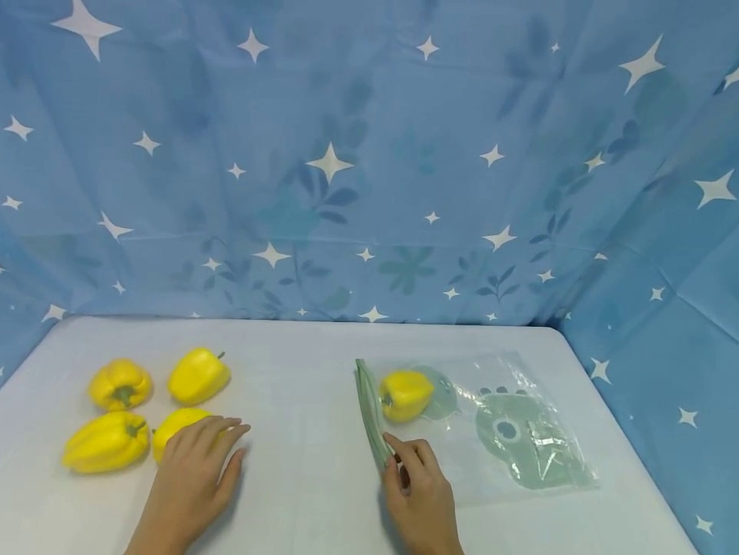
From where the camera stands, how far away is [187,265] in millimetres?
618

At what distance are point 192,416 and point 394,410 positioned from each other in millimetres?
285

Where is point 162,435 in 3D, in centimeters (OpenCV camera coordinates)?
(-26.7, 22.6, 46.1)

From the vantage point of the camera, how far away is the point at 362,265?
0.63 meters

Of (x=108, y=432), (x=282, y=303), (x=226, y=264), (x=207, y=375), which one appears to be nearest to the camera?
(x=108, y=432)

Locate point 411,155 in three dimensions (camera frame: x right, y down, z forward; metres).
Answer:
(0.056, -0.180, 0.484)

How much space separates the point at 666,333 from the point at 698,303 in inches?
2.61

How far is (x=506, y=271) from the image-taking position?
2.213 ft

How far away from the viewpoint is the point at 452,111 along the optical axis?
0.44m

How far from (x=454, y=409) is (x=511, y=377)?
135 mm

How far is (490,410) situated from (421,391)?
0.409 ft

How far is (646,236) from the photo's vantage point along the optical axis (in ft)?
2.00

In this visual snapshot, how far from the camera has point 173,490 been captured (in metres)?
0.38

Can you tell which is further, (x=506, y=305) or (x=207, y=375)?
(x=506, y=305)

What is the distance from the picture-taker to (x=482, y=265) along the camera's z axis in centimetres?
64.2

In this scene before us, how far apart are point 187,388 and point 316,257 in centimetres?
30.4

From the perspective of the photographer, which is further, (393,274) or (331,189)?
(393,274)

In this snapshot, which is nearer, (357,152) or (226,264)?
(357,152)

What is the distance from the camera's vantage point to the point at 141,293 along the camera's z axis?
64.8cm

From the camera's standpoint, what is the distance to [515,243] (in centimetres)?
61.6

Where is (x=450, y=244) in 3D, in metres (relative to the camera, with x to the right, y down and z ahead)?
(0.133, -0.060, 0.596)

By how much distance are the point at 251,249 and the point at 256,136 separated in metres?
0.21

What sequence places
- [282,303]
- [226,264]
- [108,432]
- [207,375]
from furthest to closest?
1. [282,303]
2. [226,264]
3. [207,375]
4. [108,432]
